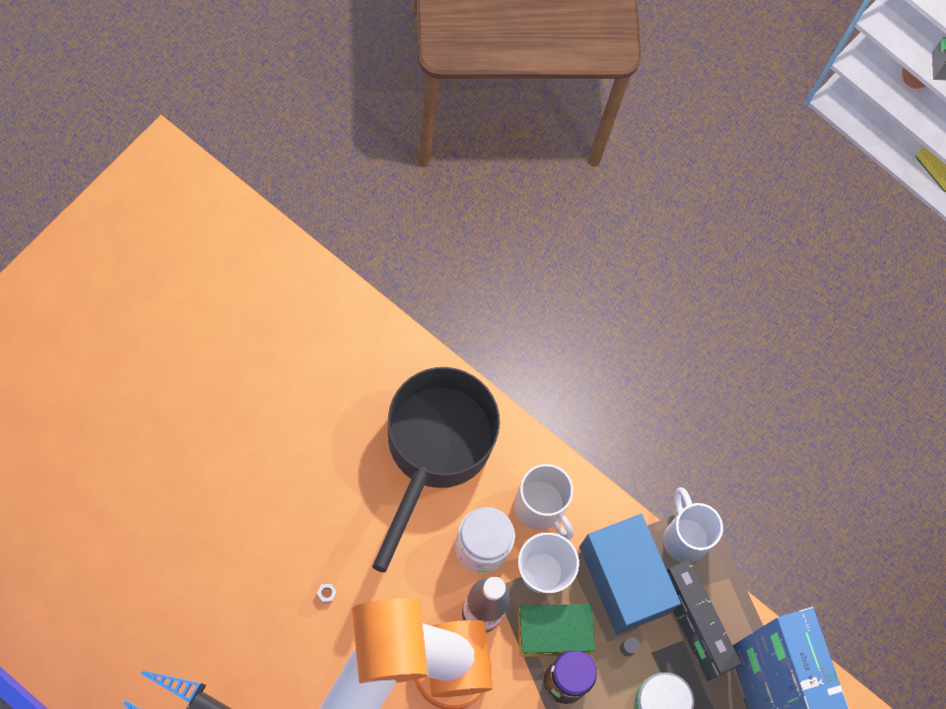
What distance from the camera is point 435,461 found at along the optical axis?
259.7cm

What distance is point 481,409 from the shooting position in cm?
262.9

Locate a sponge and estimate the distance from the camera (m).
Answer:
(555,629), 2.495 m

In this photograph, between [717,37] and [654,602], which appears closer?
[654,602]

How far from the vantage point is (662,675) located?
2.491 metres

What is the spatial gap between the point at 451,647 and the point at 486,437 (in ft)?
1.491

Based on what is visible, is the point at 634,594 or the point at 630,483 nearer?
the point at 634,594

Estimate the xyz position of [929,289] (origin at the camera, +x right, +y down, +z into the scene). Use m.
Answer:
(1.007, -0.145, 3.685)

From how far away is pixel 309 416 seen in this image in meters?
2.609

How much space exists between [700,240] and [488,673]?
1.578 metres

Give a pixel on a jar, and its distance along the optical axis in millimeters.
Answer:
(484, 540), 2464 millimeters

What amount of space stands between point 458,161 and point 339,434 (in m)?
1.236

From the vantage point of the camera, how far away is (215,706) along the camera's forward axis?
2223mm

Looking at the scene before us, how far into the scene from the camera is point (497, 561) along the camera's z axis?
2477 millimetres

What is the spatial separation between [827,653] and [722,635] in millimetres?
232

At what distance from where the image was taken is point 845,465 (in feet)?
11.632

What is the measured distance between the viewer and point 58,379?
8.518ft

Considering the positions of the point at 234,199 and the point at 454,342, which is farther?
the point at 454,342

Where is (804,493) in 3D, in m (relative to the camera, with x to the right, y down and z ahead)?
(0.699, 0.294, 3.519)
